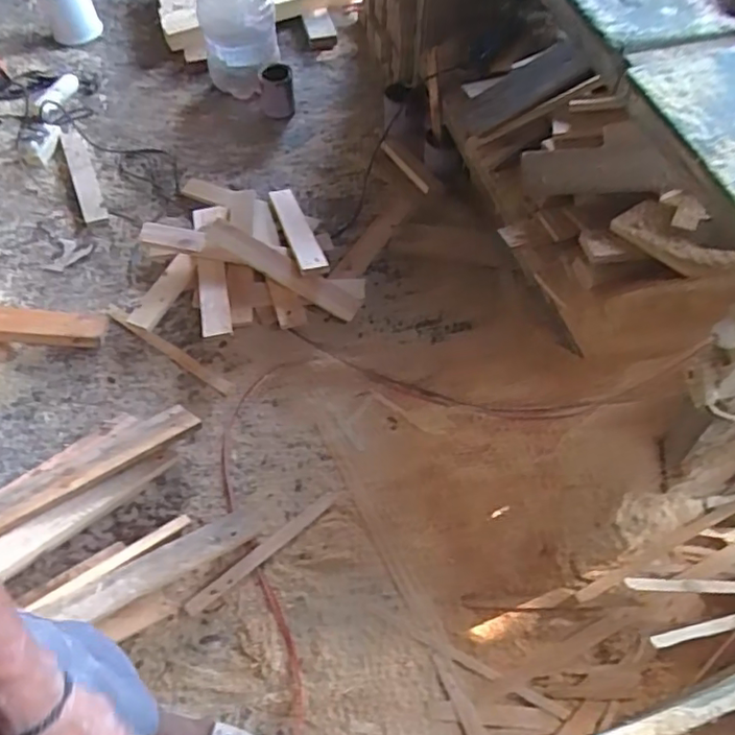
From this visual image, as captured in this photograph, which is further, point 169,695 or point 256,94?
point 256,94

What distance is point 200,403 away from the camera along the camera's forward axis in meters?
1.504

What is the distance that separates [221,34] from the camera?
2077 millimetres

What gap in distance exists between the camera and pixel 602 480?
44.71 inches

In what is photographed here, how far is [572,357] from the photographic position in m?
1.332

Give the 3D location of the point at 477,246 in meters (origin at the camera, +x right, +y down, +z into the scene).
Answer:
(0.299, -0.327, 1.714)

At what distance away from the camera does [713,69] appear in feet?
3.082

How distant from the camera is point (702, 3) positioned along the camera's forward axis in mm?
1058

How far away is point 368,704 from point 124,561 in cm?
51.4

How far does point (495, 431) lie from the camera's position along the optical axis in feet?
4.266

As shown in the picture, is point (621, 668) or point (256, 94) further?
point (256, 94)

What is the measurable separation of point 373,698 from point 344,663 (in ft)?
0.264

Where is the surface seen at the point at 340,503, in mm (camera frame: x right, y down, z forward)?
(-57, 294, 1361)

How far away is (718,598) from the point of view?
3.488 ft

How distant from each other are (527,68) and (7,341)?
148.6 cm

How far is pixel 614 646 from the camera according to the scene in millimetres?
1112

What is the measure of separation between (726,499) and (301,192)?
137.7cm

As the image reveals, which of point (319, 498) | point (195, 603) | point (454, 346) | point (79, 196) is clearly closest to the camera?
point (195, 603)

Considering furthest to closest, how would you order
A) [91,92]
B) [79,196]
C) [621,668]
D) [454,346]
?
[91,92]
[79,196]
[454,346]
[621,668]

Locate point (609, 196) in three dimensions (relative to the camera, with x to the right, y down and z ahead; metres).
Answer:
(0.526, -0.372, 1.374)

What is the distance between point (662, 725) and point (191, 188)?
1.729 metres

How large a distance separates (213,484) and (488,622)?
25.15 inches

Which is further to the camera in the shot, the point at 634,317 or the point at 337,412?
the point at 337,412
